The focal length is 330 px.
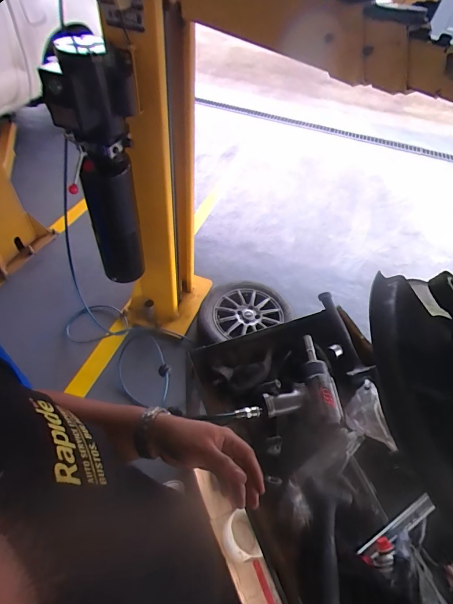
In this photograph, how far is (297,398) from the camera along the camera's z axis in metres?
0.762

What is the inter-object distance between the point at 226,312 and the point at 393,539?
4.203 feet

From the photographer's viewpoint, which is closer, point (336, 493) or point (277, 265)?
point (336, 493)

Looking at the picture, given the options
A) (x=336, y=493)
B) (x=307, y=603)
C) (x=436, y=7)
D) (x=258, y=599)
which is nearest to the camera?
(x=307, y=603)

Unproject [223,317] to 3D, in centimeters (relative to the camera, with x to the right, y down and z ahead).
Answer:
(-1.7, 8.2, 176.2)

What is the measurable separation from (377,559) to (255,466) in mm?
354

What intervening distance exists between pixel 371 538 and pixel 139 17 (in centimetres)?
133.5

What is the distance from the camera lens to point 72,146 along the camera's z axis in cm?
108.1

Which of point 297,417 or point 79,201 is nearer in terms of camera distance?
point 297,417

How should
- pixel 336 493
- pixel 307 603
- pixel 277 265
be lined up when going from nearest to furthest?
pixel 307 603
pixel 336 493
pixel 277 265

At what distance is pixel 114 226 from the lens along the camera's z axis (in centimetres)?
123.5

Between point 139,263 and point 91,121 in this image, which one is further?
point 139,263

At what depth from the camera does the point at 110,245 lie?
51.75 inches

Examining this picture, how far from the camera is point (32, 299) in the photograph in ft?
6.535

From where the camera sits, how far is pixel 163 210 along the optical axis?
5.179ft

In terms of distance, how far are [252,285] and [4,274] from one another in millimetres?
1514

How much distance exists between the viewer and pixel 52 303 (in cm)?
196.5

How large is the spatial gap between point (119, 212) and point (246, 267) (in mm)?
1137

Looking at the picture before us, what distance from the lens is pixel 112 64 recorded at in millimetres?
893

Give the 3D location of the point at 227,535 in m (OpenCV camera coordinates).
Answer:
(0.005, 0.769, 1.095)

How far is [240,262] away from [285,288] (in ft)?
1.157

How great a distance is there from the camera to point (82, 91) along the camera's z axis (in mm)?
931

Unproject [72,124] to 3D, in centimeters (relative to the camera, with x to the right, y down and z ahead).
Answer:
(-44.9, -51.7, 96.7)
